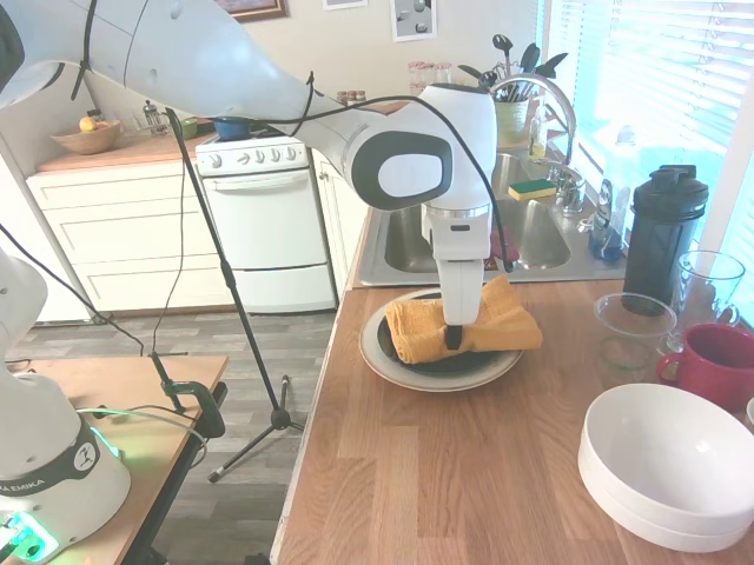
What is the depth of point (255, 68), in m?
0.456
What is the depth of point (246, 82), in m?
0.452
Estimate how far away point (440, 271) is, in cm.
52.1
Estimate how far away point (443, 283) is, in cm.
52.0
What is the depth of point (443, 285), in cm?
52.0
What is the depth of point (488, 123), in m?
0.497
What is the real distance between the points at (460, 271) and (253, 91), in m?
0.291
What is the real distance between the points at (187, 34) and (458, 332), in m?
0.469
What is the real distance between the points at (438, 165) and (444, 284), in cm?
13.0
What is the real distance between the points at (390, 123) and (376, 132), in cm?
2.0
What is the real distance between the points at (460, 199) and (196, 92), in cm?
29.0
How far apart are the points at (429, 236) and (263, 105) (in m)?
0.240
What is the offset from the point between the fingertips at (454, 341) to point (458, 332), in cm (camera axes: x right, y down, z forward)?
0.3, -1.6, -2.2
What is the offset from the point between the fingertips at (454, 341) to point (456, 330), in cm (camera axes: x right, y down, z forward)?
-0.1, -2.0, -2.5
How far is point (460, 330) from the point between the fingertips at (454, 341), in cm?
3.2
